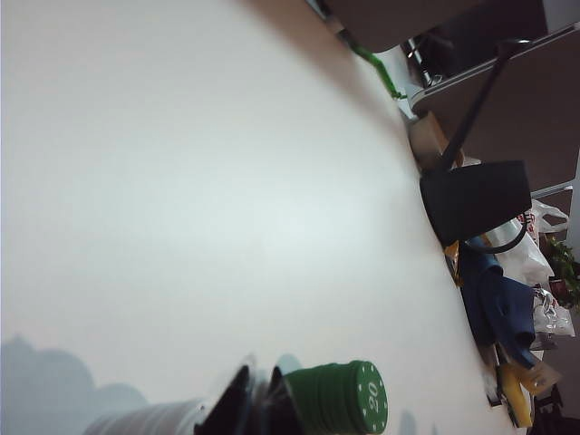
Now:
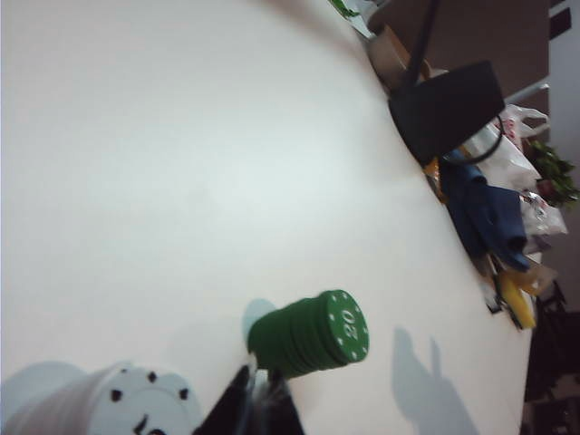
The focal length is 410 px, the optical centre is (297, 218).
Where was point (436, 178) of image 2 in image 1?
[455, 260]
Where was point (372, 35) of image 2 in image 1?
[414, 118]
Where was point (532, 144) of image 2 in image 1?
[549, 241]
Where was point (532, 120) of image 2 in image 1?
[552, 218]
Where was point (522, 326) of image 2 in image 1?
[518, 424]
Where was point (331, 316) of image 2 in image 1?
[359, 386]
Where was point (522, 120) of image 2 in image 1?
[542, 216]
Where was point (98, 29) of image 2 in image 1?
[200, 94]
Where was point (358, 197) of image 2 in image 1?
[383, 268]
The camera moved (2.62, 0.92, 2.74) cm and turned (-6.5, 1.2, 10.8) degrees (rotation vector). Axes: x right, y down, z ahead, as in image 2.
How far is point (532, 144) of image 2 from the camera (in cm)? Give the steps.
Same point in image 1: (549, 241)
Lens distortion: small
Corrected for the turn = (549, 241) rotated by (6.5, -1.2, -10.8) degrees = (534, 148)
Disparity in y = 148 - 144 = 4 px, too small to triangulate
Estimated depth ≈ 198.1 cm
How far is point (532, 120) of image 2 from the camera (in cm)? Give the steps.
Same point in image 1: (552, 218)
Lens distortion: small
Corrected for the turn = (552, 218) rotated by (6.5, -1.2, -10.8) degrees = (535, 125)
Disparity in y = 125 - 120 = 5 px, too small to triangulate
Estimated depth ≈ 180.5 cm
